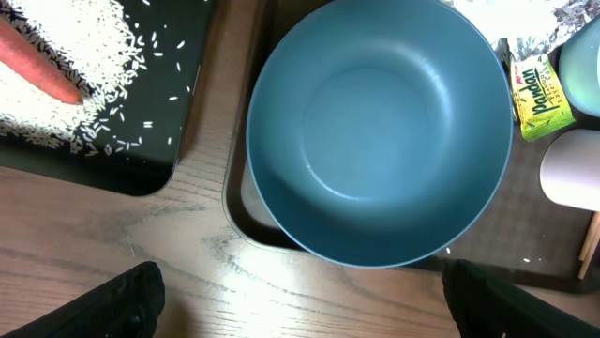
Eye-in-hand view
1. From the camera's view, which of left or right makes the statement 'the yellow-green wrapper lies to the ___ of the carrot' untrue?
left
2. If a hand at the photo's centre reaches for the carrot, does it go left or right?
left
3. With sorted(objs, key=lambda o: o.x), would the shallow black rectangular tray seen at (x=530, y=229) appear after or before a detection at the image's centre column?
after
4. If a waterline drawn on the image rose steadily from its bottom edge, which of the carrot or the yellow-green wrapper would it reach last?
the carrot
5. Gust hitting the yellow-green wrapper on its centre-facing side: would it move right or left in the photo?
right
